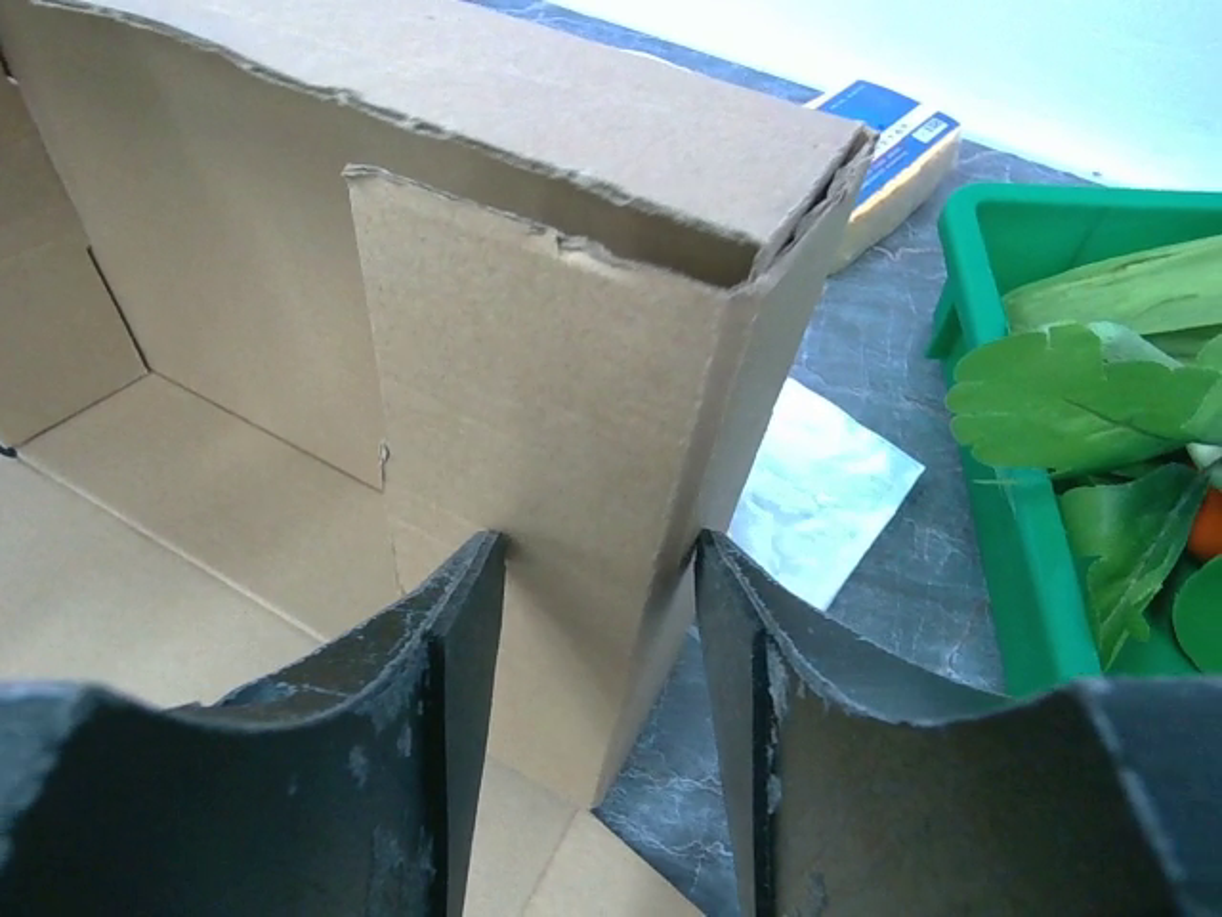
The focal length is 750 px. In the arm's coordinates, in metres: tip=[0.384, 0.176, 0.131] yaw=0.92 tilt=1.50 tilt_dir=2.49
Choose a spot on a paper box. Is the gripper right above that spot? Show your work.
Paper box: at (535, 383)
Spot straight below the gripper: (596, 551)
Offset right in the image ≈ -0.010 m
Offset up in the image ≈ 0.008 m
Image right, in the arm's axes = (cos(yaw), sin(yaw)) = (cos(0.92), sin(0.92)) = (0.606, 0.796)
Image up, in the arm's axes = (-sin(yaw), cos(yaw)) = (-0.796, 0.606)
Move = offset right × image right + offset up × image up = -0.010 × (0.606, 0.796) + 0.008 × (-0.796, 0.606) = (-0.012, -0.003) m
New position = tip + move = (0.384, 0.176) + (-0.012, -0.003) = (0.372, 0.173) m
Length of the move = √((-0.012)² + (-0.003)²) = 0.012 m
Lined up (within 0.02 m)? 0.012 < 0.02, so yes
